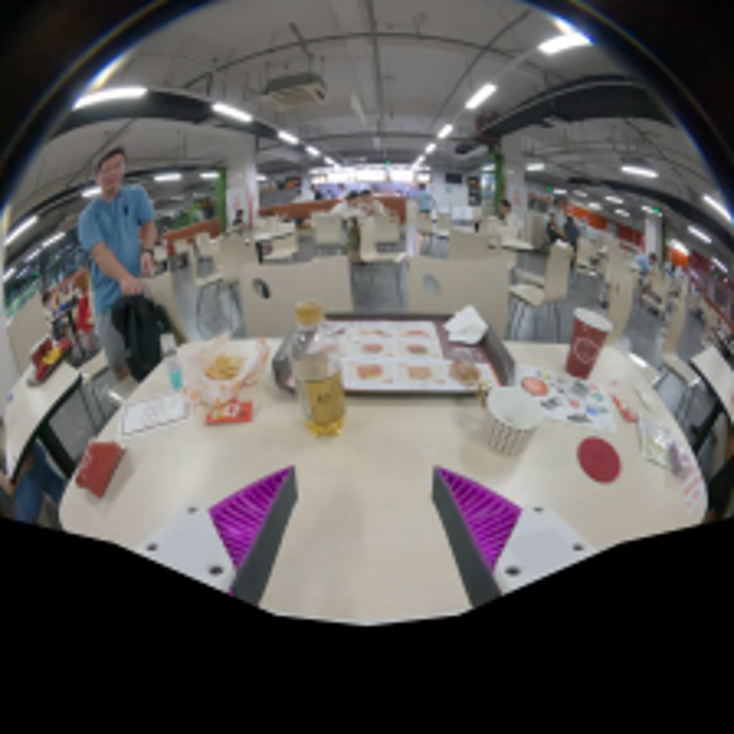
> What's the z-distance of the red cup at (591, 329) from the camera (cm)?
It's 40.1 cm away.
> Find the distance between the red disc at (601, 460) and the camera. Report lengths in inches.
Its depth is about 11.5 in.
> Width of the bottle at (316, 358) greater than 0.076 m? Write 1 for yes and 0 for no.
0
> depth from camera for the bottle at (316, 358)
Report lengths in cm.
The bottle at (316, 358) sits about 30.9 cm away.
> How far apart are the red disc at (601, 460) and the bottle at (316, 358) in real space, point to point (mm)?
Roughly 424 mm in a straight line.
